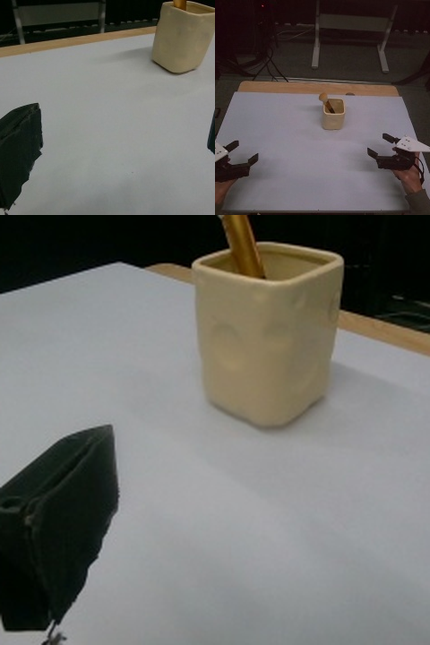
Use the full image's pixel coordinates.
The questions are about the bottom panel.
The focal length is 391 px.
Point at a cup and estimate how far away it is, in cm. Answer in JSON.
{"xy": [269, 330], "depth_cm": 23.6}
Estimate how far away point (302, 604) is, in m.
0.188
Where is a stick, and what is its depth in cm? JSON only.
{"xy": [242, 244], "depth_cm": 26.6}
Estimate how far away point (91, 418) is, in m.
0.311
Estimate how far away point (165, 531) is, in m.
0.224
